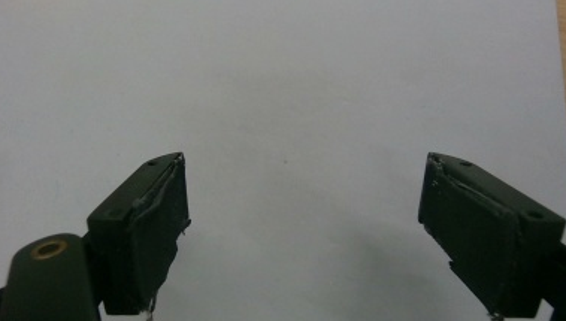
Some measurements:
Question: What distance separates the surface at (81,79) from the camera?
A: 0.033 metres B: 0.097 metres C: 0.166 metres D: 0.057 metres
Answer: C: 0.166 metres

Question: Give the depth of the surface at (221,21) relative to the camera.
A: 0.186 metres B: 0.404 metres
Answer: A: 0.186 metres

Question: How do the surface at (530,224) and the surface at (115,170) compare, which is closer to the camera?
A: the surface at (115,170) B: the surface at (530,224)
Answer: B: the surface at (530,224)

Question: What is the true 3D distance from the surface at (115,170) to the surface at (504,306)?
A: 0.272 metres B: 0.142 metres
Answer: B: 0.142 metres

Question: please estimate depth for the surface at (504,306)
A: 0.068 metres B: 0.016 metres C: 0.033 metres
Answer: A: 0.068 metres

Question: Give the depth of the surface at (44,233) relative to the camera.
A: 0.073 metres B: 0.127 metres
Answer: B: 0.127 metres

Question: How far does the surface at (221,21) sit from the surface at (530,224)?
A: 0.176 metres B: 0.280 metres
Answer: A: 0.176 metres

